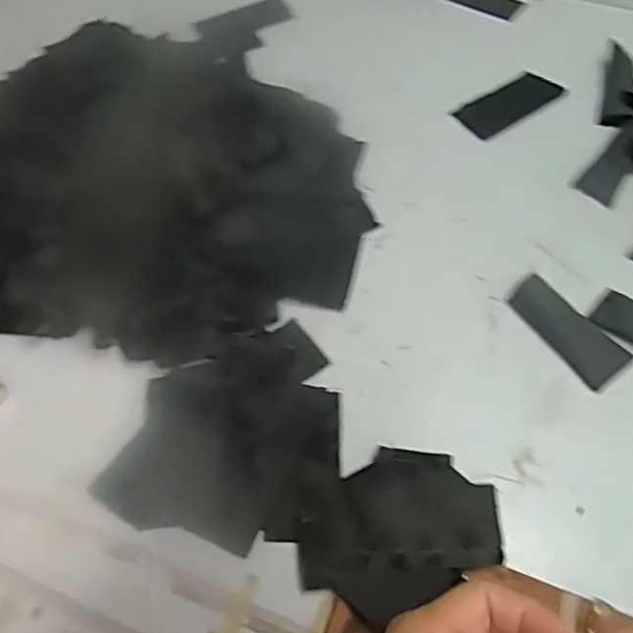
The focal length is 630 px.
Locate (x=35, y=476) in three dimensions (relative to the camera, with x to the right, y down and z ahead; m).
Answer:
(-0.213, 0.122, 0.475)

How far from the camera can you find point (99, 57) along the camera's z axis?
57.6cm

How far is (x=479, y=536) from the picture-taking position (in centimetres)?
41.5

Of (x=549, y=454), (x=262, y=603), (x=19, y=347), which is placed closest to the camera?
(x=262, y=603)

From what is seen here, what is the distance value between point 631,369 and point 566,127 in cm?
27.7

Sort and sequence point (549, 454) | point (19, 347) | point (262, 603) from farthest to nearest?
point (19, 347) → point (549, 454) → point (262, 603)

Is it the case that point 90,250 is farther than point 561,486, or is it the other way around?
point 90,250

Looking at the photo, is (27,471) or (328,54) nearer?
(27,471)

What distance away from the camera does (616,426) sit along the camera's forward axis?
0.482 metres

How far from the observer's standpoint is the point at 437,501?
0.433 metres

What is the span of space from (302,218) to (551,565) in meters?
0.335

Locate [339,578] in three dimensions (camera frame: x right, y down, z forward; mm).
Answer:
(15, 172, 412)

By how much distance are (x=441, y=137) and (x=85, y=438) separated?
451mm

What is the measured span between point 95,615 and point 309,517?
15.6 centimetres

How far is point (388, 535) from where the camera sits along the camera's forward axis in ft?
1.376

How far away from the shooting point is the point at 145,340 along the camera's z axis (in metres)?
0.505

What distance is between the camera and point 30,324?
1.660 ft

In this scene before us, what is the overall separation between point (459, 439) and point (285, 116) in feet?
1.100

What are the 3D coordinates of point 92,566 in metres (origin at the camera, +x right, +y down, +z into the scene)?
(-0.156, 0.174, 0.435)

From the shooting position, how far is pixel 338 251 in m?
0.563

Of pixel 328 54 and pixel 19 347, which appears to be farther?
pixel 328 54

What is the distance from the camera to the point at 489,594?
256 mm

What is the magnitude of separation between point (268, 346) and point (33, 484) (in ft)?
0.680
